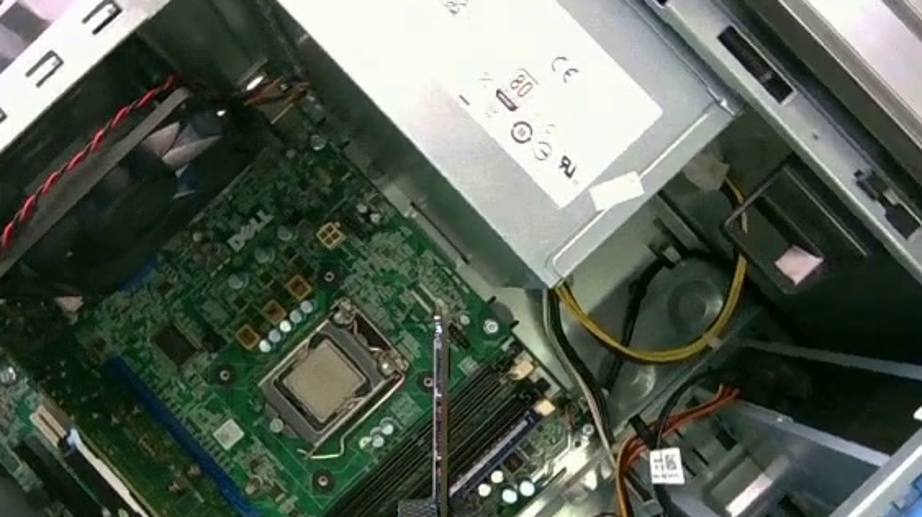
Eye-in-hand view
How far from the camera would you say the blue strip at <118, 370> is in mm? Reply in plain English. Depth: 328 millimeters.
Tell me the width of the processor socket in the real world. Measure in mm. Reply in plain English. That'd be about 66 millimeters.
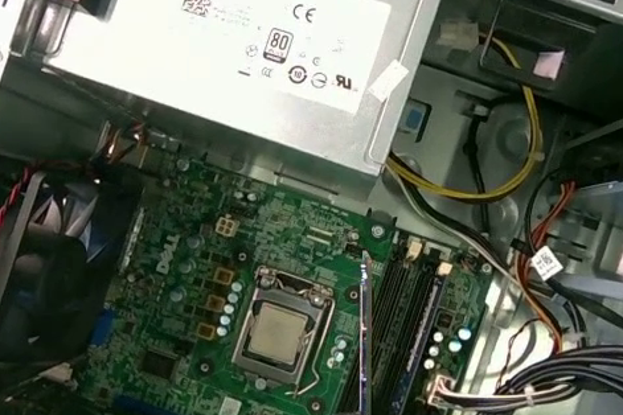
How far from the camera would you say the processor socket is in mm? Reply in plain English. Depth: 328 millimeters.
